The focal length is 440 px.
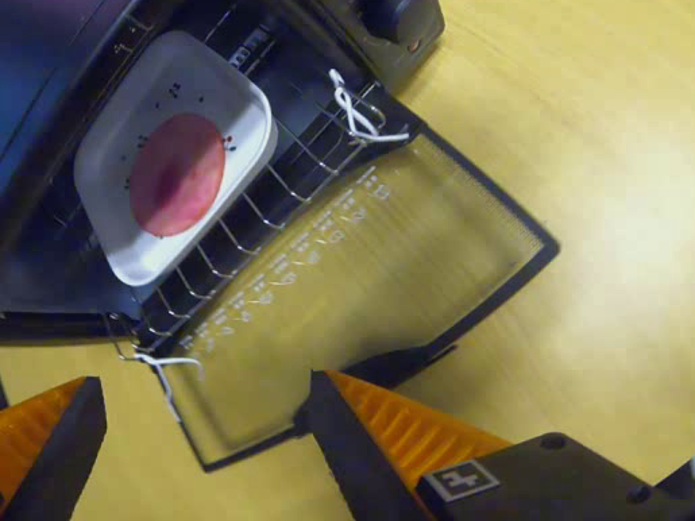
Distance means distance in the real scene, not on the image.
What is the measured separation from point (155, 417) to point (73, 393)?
0.237 meters

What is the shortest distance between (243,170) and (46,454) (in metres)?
0.176

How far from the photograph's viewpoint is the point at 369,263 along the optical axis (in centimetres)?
27.2

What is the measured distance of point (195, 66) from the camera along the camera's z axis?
23.3 centimetres

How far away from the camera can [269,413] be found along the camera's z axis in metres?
0.291

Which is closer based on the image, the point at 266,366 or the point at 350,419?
the point at 350,419

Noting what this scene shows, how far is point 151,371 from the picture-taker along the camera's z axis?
1.074 feet

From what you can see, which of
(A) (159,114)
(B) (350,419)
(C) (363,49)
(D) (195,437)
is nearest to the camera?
(B) (350,419)

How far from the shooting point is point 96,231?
24.9cm

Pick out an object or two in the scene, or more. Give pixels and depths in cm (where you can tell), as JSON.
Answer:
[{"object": "oven", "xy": [87, 12], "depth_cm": 11.5}, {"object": "table", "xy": [655, 104]}, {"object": "plate", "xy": [154, 84], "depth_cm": 25.0}]

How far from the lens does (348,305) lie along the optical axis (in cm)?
27.6

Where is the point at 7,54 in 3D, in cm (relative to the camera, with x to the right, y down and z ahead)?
(-15.9, -11.5, 14.5)

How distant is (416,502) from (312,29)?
7.95 inches

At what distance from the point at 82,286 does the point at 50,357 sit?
0.197 m

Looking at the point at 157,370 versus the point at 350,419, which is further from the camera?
the point at 157,370

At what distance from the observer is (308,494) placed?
0.274 metres

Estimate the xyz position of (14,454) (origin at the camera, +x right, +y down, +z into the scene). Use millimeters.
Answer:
(-76, 62, 78)

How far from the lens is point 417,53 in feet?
0.788
